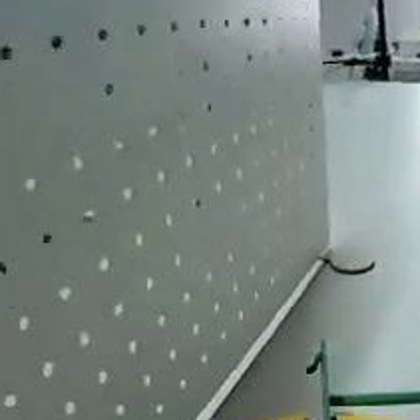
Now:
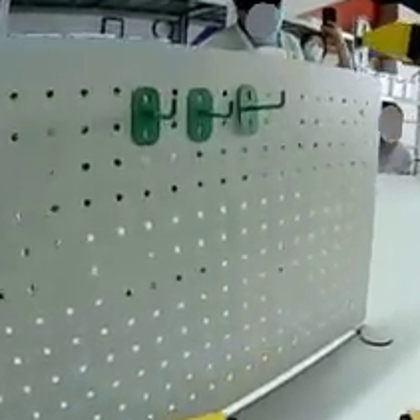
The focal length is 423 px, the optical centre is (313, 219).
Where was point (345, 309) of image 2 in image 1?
[307, 235]
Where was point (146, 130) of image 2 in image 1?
out of view
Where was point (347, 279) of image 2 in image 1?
[304, 190]
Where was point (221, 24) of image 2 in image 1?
out of view
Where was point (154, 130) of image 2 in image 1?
out of view
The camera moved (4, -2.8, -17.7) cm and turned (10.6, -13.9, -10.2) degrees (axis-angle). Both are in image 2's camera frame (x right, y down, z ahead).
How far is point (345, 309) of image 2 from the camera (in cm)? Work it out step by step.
Same point in image 1: (307, 235)
Lens distortion: small
With the camera's turn undone = (307, 235) rotated by (-10.6, 13.9, 10.2) degrees = (402, 324)
Parallax in x = 402 - 345 = 57 px
Pixels from centre = 402 - 313 = 89 px
Depth = (focal length × move right - pixels from centre × move ahead) / parallax = (423 × 4 - 89 × (-17.7)) / 57 = (1692 - (-1575.3)) / 57 = 3267.3 / 57 = 57.3 cm
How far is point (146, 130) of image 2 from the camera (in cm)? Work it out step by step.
Same point in image 1: out of view, so can't triangulate
Depth ≈ 29.3 cm
